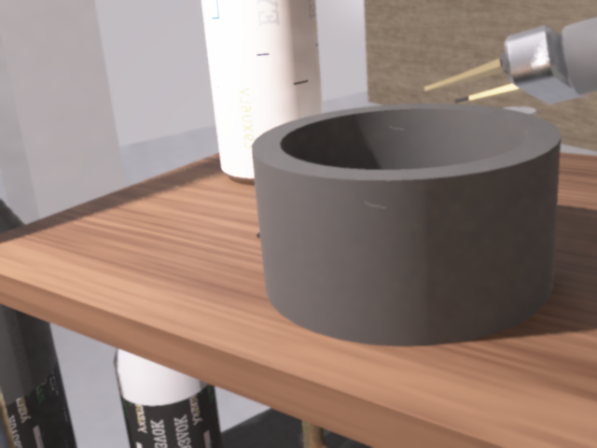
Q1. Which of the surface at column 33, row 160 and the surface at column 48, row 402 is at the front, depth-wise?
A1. The surface at column 48, row 402.

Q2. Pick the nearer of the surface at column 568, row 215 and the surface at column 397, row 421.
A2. The surface at column 397, row 421.

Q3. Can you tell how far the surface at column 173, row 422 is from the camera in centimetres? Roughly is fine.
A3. 44 cm.

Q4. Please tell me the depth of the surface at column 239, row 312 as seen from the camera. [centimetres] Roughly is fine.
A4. 22 cm.

